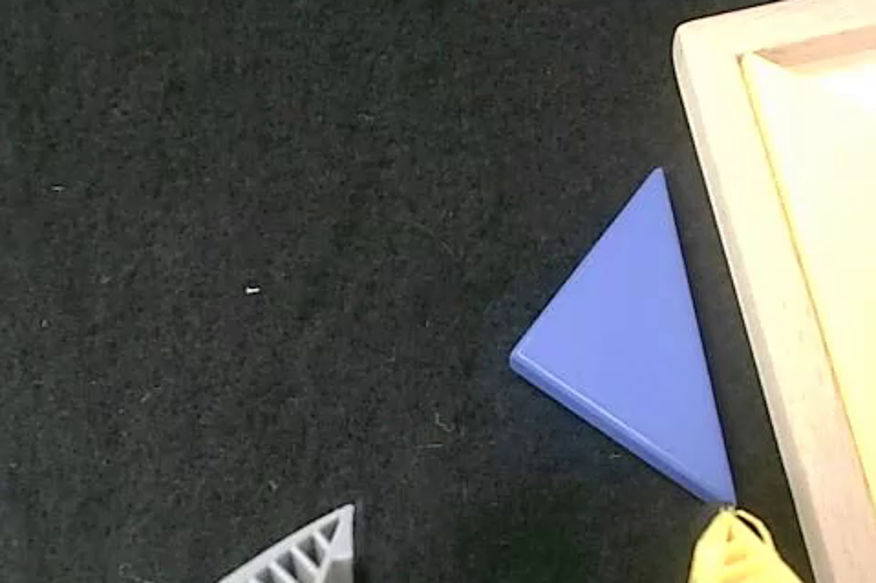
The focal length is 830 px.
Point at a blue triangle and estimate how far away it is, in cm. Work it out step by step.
Position in the image: (613, 349)
Edges: (520, 374), (697, 334)
Size in the image = √((697 − 520)² + (374 − 334)²) = 181 px
Real size ≈ 3.2 cm
Depth = focal length × real size / size in the image = 830 × 3.2 / 181 = 14.7 cm
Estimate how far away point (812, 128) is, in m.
0.157
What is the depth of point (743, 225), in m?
0.152
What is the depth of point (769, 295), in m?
0.148
